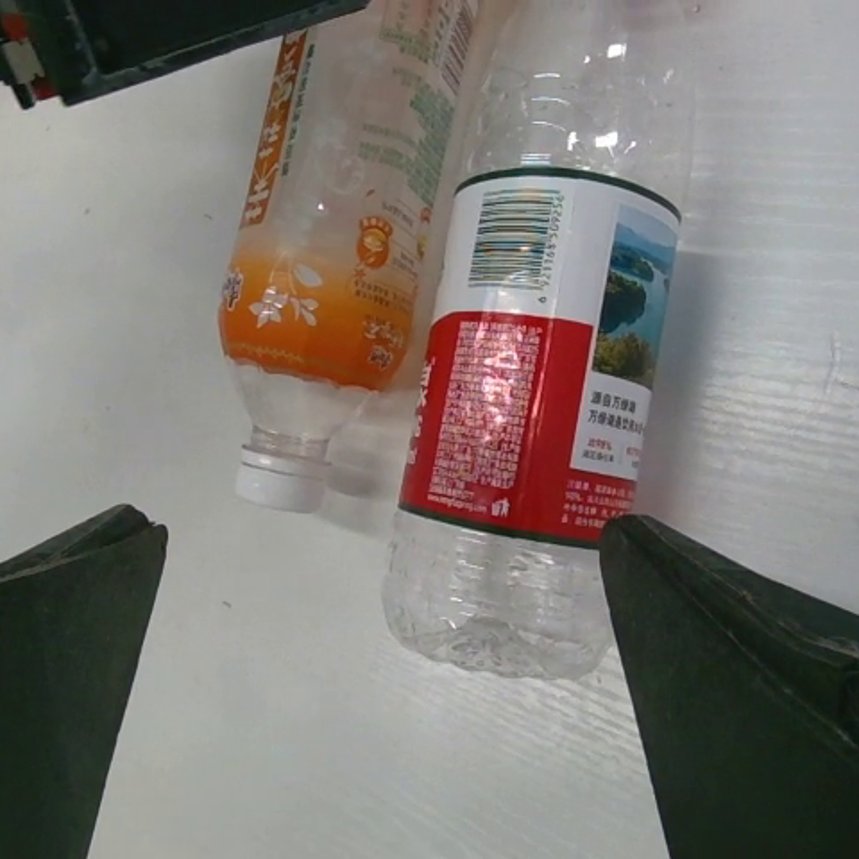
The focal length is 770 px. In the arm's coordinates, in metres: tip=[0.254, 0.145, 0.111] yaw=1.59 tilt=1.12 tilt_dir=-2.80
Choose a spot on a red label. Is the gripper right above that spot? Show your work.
Red label: pixel (494, 482)
Going straight down, the gripper lands at: (477, 525)
Gap right in the image ≈ 0.004 m
Gap up in the image ≈ 0.011 m
Image right, in the arm's axes = (cos(yaw), sin(yaw)) = (cos(1.59), sin(1.59)) = (-0.019, 1.000)
Image up, in the arm's axes = (-sin(yaw), cos(yaw)) = (-1.000, -0.019)
Move = gap right × image right + gap up × image up = 0.004 × (-0.019, 1.000) + 0.011 × (-1.000, -0.019) = (-0.011, 0.004) m
Target = tip + move = (0.254, 0.145) + (-0.011, 0.004) = (0.243, 0.149) m
Length of the move = √((-0.011)² + 0.004²) = 0.012 m
Lined up (within 0.02 m)? 0.012 < 0.02, so yes
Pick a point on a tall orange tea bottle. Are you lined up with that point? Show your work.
Tall orange tea bottle: pixel (321, 285)
Going straight down, the gripper lands at: (477, 525)
Gap right in the image ≈ -0.055 m
Gap up in the image ≈ 0.072 m
Image right, in the arm's axes = (cos(yaw), sin(yaw)) = (cos(1.59), sin(1.59)) = (-0.019, 1.000)
Image up, in the arm's axes = (-sin(yaw), cos(yaw)) = (-1.000, -0.019)
Move = gap right × image right + gap up × image up = -0.055 × (-0.019, 1.000) + 0.072 × (-1.000, -0.019) = (-0.071, -0.056) m
Target = tip + move = (0.254, 0.145) + (-0.071, -0.056) = (0.183, 0.089) m
Length of the move = √((-0.071)² + (-0.056)²) = 0.090 m
Lined up (within 0.02 m)? 0.090 ≥ 0.02, so no
